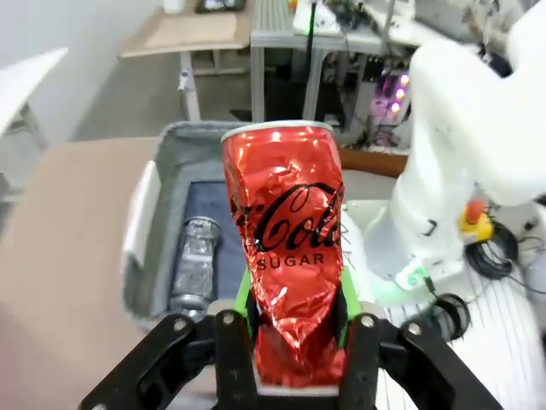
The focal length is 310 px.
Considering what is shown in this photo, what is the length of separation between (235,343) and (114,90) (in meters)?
2.775

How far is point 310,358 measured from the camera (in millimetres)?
121

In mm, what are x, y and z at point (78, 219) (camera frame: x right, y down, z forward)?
(-322, 17, 442)

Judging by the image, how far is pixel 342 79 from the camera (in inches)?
76.16

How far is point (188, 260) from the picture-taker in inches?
13.98

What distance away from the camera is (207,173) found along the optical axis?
48.4 cm

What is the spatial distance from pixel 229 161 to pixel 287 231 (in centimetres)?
3.7

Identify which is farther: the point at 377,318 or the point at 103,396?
the point at 377,318

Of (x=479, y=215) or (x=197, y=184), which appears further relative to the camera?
(x=479, y=215)

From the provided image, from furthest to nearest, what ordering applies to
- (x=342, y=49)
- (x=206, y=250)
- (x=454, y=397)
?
(x=342, y=49)
(x=206, y=250)
(x=454, y=397)

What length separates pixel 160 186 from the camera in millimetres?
393

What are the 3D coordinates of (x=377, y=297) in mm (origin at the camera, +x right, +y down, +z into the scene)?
(189, 159, 522)

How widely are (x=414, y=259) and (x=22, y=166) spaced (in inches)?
76.48

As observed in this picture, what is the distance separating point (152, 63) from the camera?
254.2 cm

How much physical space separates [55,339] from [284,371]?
0.378 m

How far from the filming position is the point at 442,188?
377mm

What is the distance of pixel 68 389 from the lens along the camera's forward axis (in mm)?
286

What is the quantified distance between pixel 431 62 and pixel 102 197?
53.9 cm

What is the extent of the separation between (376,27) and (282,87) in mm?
644

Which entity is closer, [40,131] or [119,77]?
[40,131]

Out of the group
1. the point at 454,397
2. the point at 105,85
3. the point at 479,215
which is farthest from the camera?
the point at 105,85

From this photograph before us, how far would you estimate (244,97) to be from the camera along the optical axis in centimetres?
219.1

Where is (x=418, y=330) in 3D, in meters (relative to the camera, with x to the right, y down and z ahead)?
(0.054, 0.045, 0.100)
